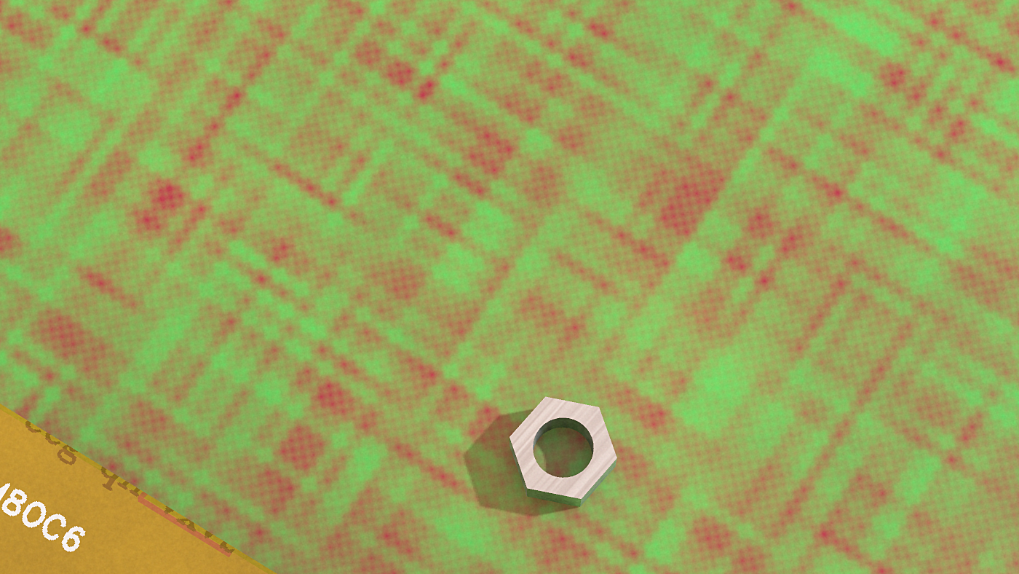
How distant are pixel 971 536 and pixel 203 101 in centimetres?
15.5

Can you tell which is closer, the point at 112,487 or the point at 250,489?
the point at 112,487

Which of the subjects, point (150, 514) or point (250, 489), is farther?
point (250, 489)

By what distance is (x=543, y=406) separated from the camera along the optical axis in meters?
0.423

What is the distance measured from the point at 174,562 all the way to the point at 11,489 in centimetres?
2.8

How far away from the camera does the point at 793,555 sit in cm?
42.5

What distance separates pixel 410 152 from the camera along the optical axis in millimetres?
443

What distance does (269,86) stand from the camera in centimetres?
44.7

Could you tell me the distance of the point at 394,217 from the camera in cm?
44.0

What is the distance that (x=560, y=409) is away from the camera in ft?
1.388

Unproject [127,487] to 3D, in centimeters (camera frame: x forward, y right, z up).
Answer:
(39.2, -6.0, -3.1)

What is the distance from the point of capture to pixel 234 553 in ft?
1.277

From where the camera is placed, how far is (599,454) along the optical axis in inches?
16.58

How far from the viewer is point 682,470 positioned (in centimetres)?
42.9

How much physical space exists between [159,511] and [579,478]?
2.87 inches

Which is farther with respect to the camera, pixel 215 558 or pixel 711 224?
pixel 711 224

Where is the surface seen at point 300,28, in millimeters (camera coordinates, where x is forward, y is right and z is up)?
(449, -38, 46)

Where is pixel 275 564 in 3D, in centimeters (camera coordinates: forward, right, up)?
(42.5, -4.0, -4.7)

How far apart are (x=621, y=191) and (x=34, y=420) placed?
0.361 ft

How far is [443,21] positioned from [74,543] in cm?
12.0

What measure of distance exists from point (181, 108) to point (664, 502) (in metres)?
0.111
